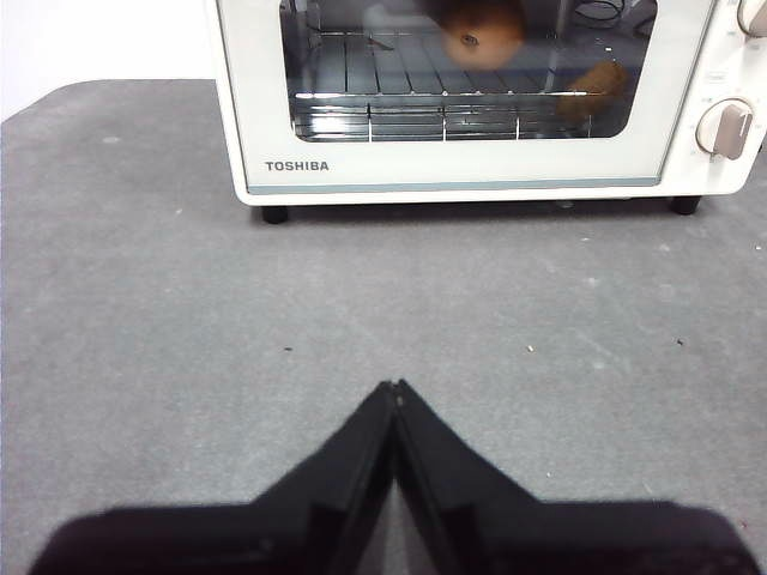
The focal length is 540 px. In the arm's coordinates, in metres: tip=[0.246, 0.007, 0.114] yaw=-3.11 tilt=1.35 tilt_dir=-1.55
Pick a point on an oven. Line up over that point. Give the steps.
Oven: pixel (614, 92)
Going straight down, the gripper lands: below the picture
Offset right in the picture ≈ 0.145 m
Offset up in the picture ≈ 0.282 m
Picture right, in the arm's axes = (cos(yaw), sin(yaw)) = (cos(-3.11), sin(-3.11)) = (-1.000, -0.032)
Picture up, in the arm's axes = (-sin(yaw), cos(yaw)) = (0.032, -1.000)
Move = offset right × picture right + offset up × picture up = 0.145 × (-1.000, -0.032) + 0.282 × (0.032, -1.000) = (-0.136, -0.287) m
New position = tip + move = (0.246, 0.007) + (-0.136, -0.287) = (0.110, -0.280) m
Length of the move = √((-0.136)² + (-0.287)²) = 0.318 m
Lined up already (within 0.02 m)? 0.318 ≥ 0.02, so no
